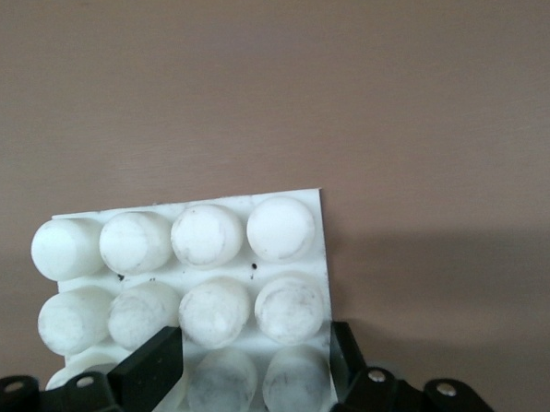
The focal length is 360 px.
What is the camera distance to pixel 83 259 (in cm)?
15.2

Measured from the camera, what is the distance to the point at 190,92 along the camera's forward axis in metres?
0.166

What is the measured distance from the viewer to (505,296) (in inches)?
5.73

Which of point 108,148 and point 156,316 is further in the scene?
point 108,148

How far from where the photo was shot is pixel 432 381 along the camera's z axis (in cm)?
10.7

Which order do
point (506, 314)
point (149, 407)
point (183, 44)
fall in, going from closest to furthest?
point (149, 407)
point (506, 314)
point (183, 44)

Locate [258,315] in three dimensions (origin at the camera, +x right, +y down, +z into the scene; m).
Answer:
(-0.007, 0.045, 0.146)

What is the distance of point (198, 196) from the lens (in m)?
0.165

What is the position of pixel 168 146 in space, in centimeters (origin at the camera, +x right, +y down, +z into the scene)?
(-5.0, -2.8, 16.8)

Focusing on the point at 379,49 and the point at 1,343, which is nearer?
the point at 379,49

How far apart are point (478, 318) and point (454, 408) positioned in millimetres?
65

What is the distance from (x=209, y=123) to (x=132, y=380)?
0.353 ft

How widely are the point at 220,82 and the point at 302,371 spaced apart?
132 millimetres

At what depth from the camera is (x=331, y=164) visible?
15.6cm

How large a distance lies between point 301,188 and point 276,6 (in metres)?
0.083

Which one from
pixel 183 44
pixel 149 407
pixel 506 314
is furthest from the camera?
pixel 183 44

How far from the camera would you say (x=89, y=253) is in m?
0.153

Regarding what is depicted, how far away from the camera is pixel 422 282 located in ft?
0.494

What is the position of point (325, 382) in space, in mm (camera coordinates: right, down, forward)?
(21, 75, 149)

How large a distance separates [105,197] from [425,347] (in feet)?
0.527

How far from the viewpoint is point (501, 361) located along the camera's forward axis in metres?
0.146

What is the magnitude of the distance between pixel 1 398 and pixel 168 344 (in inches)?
2.07

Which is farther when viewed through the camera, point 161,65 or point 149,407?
point 161,65
